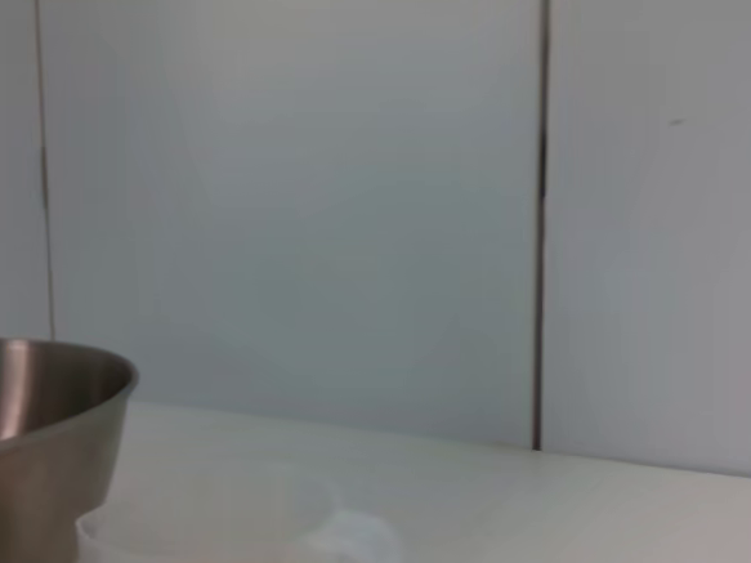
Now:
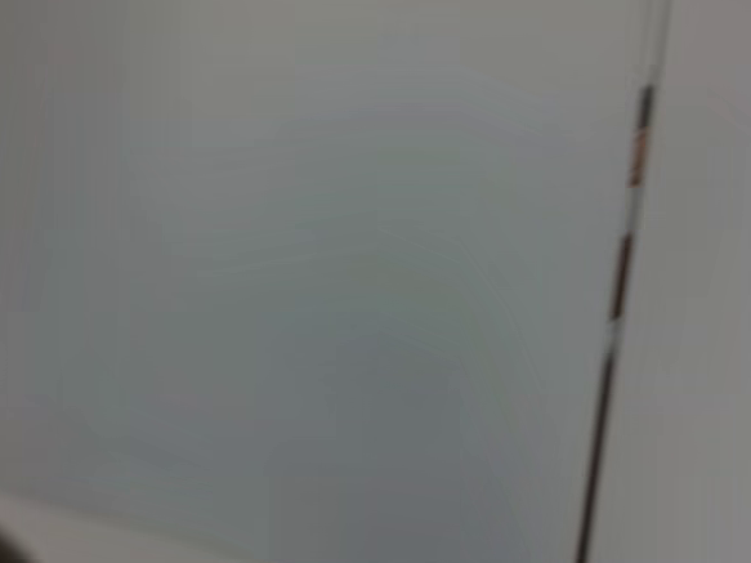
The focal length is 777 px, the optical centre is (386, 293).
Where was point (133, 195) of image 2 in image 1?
[175, 173]
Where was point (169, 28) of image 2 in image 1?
[182, 41]
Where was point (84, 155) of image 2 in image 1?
[135, 148]
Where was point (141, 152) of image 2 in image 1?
[175, 139]
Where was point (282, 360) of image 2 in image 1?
[302, 280]
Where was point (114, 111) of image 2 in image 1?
[151, 111]
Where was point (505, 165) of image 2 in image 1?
[441, 103]
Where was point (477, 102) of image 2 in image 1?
[413, 59]
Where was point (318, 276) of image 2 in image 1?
[318, 211]
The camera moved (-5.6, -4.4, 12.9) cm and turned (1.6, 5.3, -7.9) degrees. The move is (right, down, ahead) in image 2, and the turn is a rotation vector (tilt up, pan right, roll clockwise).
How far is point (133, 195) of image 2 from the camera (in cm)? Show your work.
Match in image 1: (175, 173)
Lens distortion: small
Corrected for the turn = (175, 173) rotated by (-1.6, -5.3, 7.9) degrees = (115, 158)
Shift in y = 158 - 195 = -37 px
Pixels from centre = 158 - 293 = -135 px
Depth = (focal length × move down - pixels from centre × move ahead) / shift = (777 × (-4.4) - (-135) × 12.9) / (-37) = (-3418.8 - (-1741.5)) / (-37) = -1677.3 / (-37) = 45.3 cm
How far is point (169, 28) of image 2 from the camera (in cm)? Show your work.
Match in image 1: (182, 41)
Lens distortion: small
Corrected for the turn = (182, 41) rotated by (-1.6, -5.3, 7.9) degrees = (142, 27)
Shift in x = 142 - 169 = -27 px
Pixels from centre = 142 - 386 = -244 px
Depth = (focal length × move right - pixels from centre × move ahead) / shift = (777 × (-5.6) - (-244) × 12.9) / (-27) = (-4351.2 - (-3147.6)) / (-27) = -1203.6 / (-27) = 44.6 cm
